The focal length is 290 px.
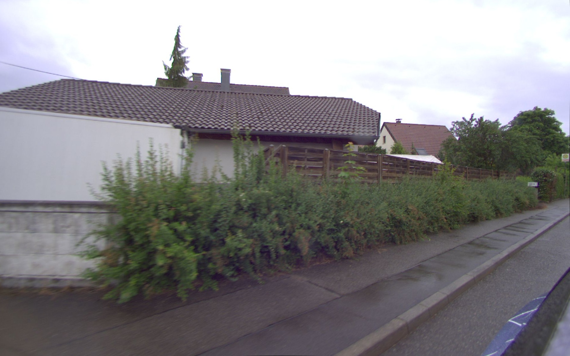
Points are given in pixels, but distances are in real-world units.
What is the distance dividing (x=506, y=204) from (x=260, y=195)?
36.3ft

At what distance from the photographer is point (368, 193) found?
21.6 feet

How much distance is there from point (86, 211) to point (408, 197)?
618 centimetres

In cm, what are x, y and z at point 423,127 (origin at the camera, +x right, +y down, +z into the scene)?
(1859, -600, 3860)

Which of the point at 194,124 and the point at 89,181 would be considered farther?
the point at 194,124

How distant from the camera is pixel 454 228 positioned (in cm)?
758

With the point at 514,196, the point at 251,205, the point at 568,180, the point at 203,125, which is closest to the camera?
the point at 251,205

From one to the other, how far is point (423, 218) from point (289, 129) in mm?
3708

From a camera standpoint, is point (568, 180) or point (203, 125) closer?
point (203, 125)

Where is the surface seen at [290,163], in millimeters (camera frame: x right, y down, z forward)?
(160, -175, 4984)

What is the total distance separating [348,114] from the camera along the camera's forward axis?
9.65 m

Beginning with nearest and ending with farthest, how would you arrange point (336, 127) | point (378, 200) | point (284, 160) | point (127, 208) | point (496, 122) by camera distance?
point (127, 208)
point (284, 160)
point (378, 200)
point (336, 127)
point (496, 122)

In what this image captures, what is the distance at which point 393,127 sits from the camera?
1475 inches

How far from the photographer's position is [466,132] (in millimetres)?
16331

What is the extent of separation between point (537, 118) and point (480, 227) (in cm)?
4624

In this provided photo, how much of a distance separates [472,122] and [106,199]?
19.7 metres

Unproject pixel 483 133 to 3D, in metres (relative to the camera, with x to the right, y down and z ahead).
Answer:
(11.40, -2.25, 16.62)

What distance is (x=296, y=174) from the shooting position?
16.0 ft

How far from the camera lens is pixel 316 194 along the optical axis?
17.1 ft

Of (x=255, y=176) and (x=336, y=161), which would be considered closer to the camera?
(x=255, y=176)

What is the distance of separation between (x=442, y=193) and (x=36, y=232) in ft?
26.8

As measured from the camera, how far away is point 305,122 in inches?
321

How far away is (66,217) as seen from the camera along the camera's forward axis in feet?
11.9
